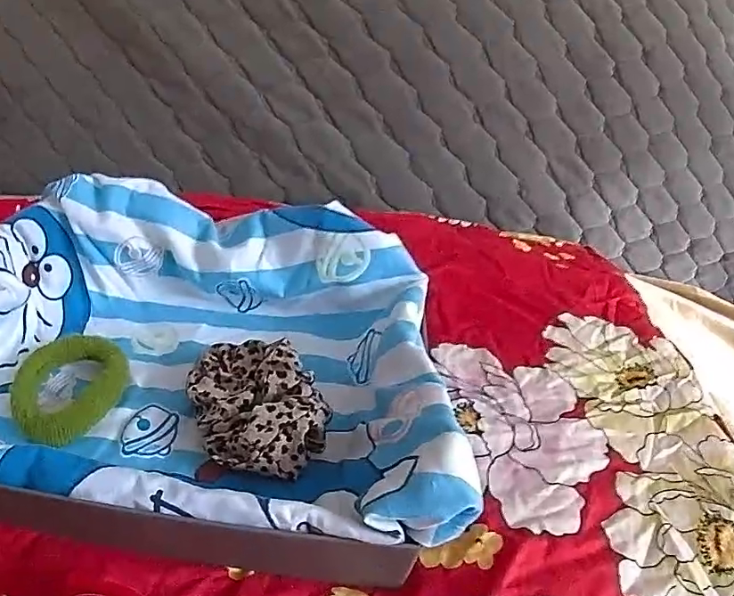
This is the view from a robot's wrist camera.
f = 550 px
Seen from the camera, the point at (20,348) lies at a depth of 315 millimetres.
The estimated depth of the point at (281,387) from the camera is 277 millimetres.
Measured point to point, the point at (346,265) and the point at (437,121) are 321 millimetres apart.
